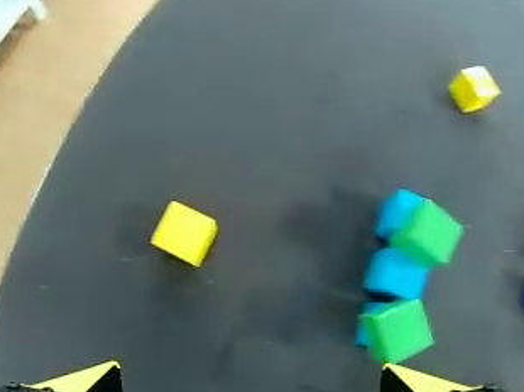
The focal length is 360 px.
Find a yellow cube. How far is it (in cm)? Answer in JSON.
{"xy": [186, 232], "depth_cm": 21.8}
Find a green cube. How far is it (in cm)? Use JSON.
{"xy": [396, 332], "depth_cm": 18.3}
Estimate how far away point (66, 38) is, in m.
1.060
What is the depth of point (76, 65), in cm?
103.7
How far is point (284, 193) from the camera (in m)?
0.255
